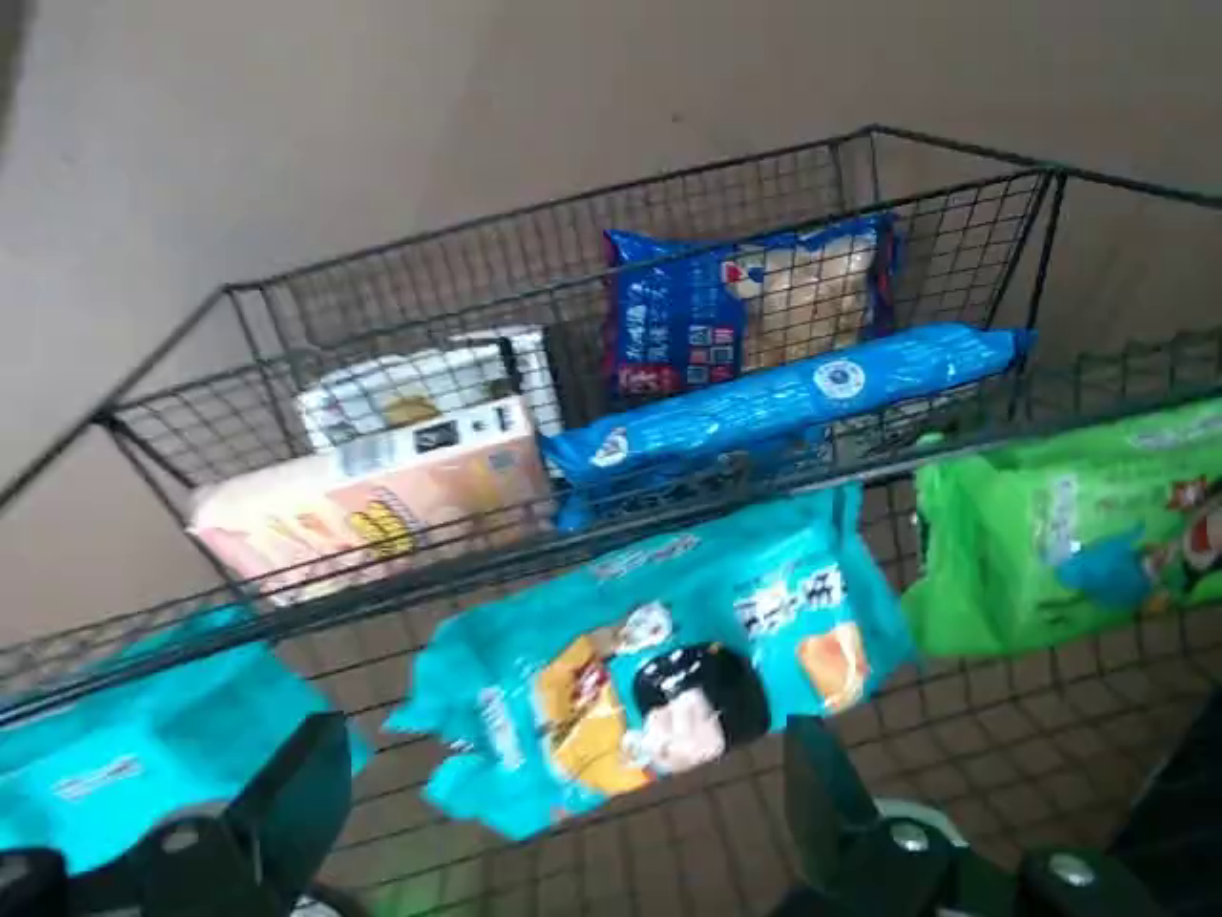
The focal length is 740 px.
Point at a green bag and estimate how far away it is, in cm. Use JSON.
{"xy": [1075, 533], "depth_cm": 15.2}
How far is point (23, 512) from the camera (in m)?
0.51
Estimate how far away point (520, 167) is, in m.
0.48
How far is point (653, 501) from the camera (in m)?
0.34
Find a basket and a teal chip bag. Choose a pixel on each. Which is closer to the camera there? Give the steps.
Basket: at (1037, 746), depth ≈ 61.8 cm
Teal chip bag: at (579, 688), depth ≈ 15.4 cm
Depths: 15.4 < 61.8
Closer: teal chip bag
